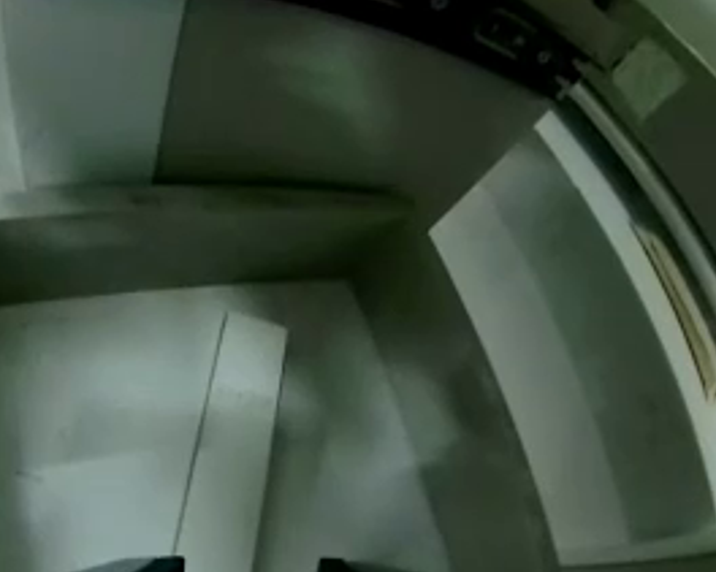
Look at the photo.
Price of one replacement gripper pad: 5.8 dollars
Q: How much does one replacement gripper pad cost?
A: One replacement gripper pad costs 5.8 dollars.
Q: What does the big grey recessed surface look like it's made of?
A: Possibly metal or smooth plastic
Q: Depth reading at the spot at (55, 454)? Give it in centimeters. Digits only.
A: 11.9
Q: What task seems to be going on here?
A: It isn't clear, but the gripper seems to be reaching over a wide recessed area.
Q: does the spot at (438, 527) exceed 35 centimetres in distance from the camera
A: no
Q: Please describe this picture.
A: A dim, greenish, distorted close-up shows a large recessed grey surface with a long pale strip lying in it, a pale panel on the right and a dark strip along the top.
